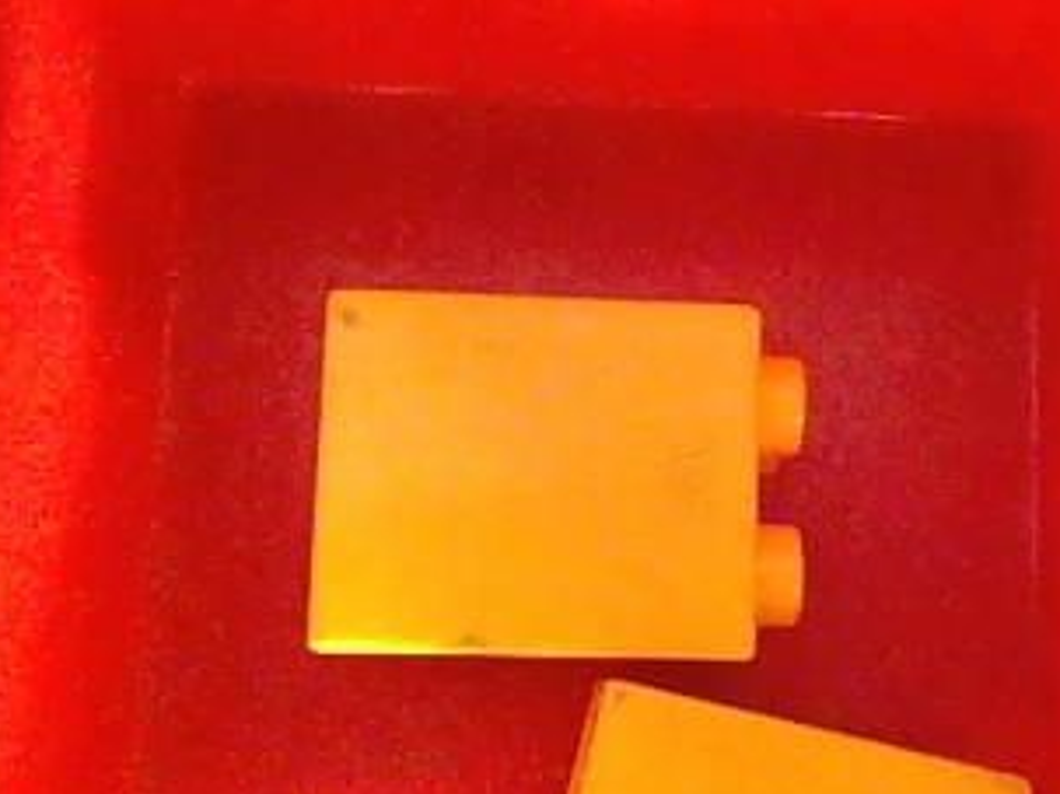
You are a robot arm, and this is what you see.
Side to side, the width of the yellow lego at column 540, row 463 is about 38 mm.
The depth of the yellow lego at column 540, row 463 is 120 mm.
